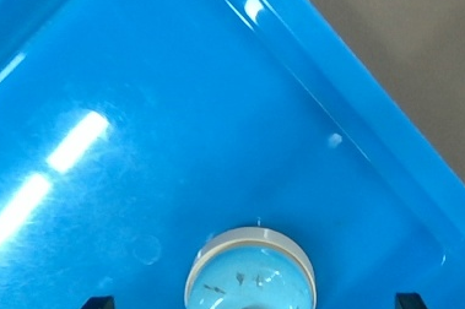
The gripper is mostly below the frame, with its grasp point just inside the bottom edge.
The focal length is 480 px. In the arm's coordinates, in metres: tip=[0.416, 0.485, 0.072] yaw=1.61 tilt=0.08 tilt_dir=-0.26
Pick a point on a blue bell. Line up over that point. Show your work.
Blue bell: pixel (249, 297)
Spot straight below the gripper: (266, 222)
Gap right in the image ≈ -0.006 m
Gap up in the image ≈ -0.022 m
Image right, in the arm's axes = (cos(yaw), sin(yaw)) = (cos(1.61), sin(1.61)) = (-0.039, 0.999)
Image up, in the arm's axes = (-sin(yaw), cos(yaw)) = (-0.999, -0.039)
Move = gap right × image right + gap up × image up = -0.006 × (-0.039, 0.999) + (-0.022) × (-0.999, -0.039) = (0.022, -0.005) m
Goal = tip + move = (0.416, 0.485) + (0.022, -0.005) = (0.438, 0.480) m
Length of the move = √(0.022² + (-0.005)²) = 0.023 m
Lined up already (within 0.02 m)? 0.023 ≥ 0.02, so no
